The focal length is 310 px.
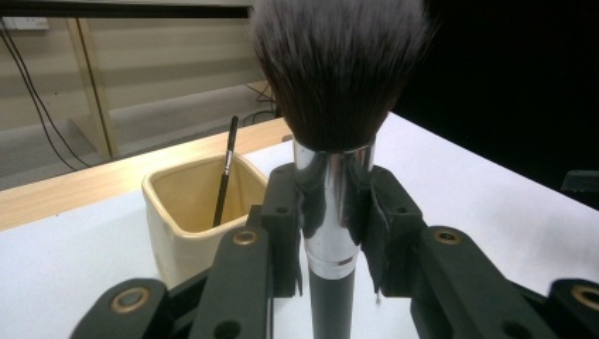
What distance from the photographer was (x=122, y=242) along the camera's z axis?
0.30m

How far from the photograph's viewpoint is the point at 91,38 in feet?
3.75

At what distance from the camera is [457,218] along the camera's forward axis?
1.340 feet

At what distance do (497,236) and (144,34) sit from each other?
1.42 m

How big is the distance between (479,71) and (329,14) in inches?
45.08

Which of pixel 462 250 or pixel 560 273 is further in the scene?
pixel 560 273

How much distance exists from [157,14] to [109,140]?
29.02 inches

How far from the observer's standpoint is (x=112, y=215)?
32.3 centimetres

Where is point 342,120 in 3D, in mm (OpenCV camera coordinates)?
(10, -12, 73)

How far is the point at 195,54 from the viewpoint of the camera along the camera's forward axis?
148.4cm

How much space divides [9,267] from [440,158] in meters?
0.57

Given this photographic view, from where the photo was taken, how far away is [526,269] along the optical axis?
352mm

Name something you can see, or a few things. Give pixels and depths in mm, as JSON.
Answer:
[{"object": "cup", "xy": [185, 212], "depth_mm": 263}, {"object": "bristles", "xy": [338, 67], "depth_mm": 65}, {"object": "thin dark brush", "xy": [225, 173], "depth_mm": 250}]

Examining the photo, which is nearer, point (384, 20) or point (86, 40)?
point (384, 20)

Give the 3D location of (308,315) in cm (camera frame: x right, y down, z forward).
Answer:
(0.7, 12.8, 26.7)

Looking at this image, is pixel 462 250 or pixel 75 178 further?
pixel 75 178

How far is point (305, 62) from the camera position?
6.5 cm

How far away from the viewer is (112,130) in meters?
1.38
